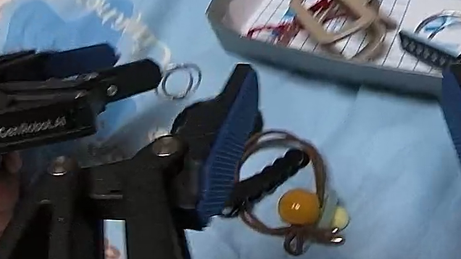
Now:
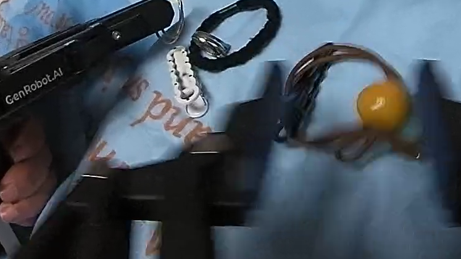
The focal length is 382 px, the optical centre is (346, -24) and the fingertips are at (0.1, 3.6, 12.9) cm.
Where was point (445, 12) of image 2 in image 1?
[416, 134]
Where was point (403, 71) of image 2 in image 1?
[372, 187]
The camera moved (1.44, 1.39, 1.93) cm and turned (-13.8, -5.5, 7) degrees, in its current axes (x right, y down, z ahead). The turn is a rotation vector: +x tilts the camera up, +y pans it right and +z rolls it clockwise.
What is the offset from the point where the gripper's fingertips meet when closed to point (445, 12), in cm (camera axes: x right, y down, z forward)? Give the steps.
Same point in image 1: (416, 134)
Lens distortion: too large to triangulate
Depth by eye ≈ 16.1 cm
Right of the camera ≈ 4.3 cm
Down from the camera ≈ 1.6 cm
From the fingertips = (right, down, depth) − fingertips = (4.3, 1.6, 16.1) − (0.1, 3.6, 12.9) = (4.2, -2.0, 3.2) cm
Would the fingertips close on that exact spot? no
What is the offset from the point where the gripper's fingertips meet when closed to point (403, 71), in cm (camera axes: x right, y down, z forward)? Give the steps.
Same point in image 1: (372, 187)
Lens distortion: too large to triangulate
Depth by eye ≈ 14.5 cm
Right of the camera = (x − centre x) × depth / focal length = (403 − 346) × 14.5 / 382 = 2.2 cm
Down from the camera = (y − centre y) × depth / focal length = (71 − (-24)) × 14.5 / 382 = 3.6 cm
From the fingertips = (right, down, depth) − fingertips = (2.2, 3.6, 14.5) − (0.1, 3.6, 12.9) = (2.1, 0.0, 1.6) cm
Would the fingertips close on that exact spot? no
